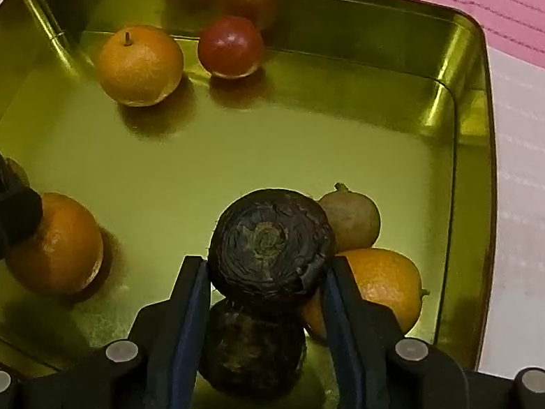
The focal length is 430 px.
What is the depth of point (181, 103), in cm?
20.6
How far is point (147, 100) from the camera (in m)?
0.193
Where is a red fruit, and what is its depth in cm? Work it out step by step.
Position in the image: (230, 46)
Edges: (196, 49), (264, 46)
Span in pixels = √((264 - 196)² + (49 - 46)²) = 68 px
Real span ≈ 3.2 cm
Distance = focal length · real span / span in pixels = 430 · 3.2 / 68 = 20.2 cm
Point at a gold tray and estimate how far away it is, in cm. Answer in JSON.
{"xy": [469, 118], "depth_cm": 16.0}
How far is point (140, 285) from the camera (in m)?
0.165
